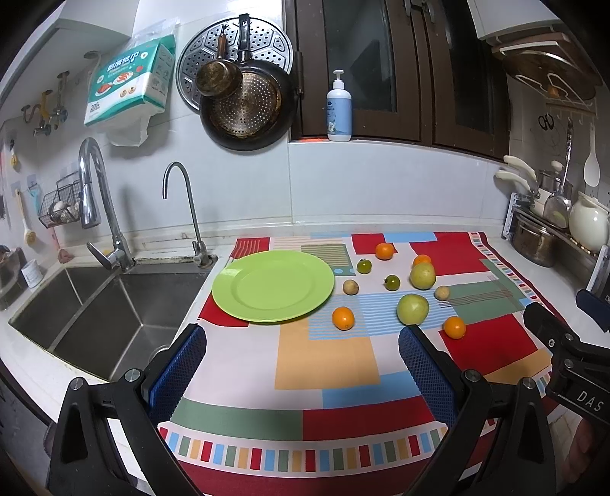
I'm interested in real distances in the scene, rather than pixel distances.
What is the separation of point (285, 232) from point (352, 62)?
516 mm

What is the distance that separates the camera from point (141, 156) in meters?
0.493

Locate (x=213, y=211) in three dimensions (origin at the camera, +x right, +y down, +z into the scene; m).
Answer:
(-0.236, -0.128, 0.584)

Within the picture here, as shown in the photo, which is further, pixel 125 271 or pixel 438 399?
pixel 125 271

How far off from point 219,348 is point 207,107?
1.614 feet

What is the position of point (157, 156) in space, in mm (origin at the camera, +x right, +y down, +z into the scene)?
(-390, -277, 499)

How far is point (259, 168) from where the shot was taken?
1.750ft

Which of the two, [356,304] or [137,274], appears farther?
[137,274]

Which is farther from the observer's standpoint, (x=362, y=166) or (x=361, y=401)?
(x=362, y=166)

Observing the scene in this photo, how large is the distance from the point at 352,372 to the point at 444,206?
55.2cm

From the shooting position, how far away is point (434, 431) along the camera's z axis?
173 millimetres

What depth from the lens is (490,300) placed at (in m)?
0.344

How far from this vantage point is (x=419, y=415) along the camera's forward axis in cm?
19.5

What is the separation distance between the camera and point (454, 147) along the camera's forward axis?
1.791 ft

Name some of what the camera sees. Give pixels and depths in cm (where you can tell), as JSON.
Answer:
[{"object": "colourful patchwork cloth", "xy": [328, 362], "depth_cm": 28.0}, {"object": "bare green plate", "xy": [272, 285], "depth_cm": 42.7}, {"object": "steel double sink", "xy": [95, 309]}]

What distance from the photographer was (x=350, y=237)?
580 millimetres

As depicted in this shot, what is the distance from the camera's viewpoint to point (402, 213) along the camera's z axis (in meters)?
0.589

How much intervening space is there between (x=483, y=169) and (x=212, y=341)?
2.642 ft
